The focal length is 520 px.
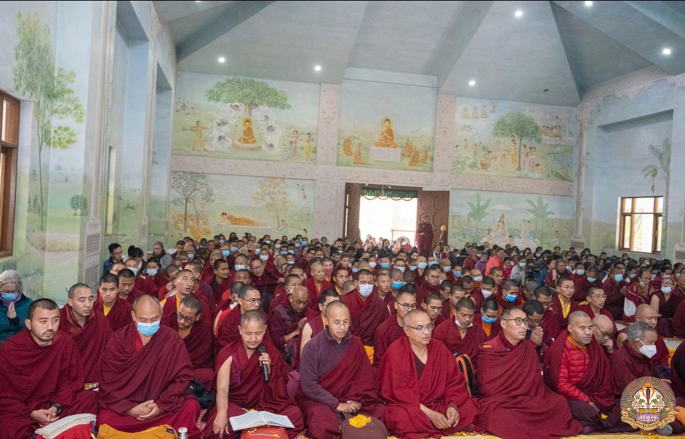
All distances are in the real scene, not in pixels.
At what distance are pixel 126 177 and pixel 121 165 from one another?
0.94 feet

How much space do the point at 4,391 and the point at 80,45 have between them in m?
4.54

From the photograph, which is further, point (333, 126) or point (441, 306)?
point (333, 126)

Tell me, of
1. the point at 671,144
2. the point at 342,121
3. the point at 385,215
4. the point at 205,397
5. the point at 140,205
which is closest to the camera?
the point at 205,397

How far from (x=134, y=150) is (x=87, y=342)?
7535 millimetres

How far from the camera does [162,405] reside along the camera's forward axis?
4.03 meters

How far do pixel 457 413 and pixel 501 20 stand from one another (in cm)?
307

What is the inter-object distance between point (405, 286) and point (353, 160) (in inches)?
461

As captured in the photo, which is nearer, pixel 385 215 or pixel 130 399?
pixel 130 399

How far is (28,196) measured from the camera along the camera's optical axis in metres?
6.66

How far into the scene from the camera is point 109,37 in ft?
21.6

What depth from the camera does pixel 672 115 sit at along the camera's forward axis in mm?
15727

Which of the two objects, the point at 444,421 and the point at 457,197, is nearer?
the point at 444,421

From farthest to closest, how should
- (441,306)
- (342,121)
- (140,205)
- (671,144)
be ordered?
(342,121)
(671,144)
(140,205)
(441,306)

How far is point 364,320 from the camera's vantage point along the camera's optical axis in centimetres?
649

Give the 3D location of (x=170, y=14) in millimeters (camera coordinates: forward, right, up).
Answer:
(3176, -1049, 1248)

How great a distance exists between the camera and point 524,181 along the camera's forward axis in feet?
62.4

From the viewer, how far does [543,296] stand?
6.61m

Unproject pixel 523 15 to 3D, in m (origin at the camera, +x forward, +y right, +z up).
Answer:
(3.61, 1.25, 1.41)

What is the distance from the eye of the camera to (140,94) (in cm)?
1135

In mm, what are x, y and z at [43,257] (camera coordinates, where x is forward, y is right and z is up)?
(6895, -3956, -508)

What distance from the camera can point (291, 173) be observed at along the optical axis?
57.8 ft

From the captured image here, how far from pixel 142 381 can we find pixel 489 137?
1689 centimetres
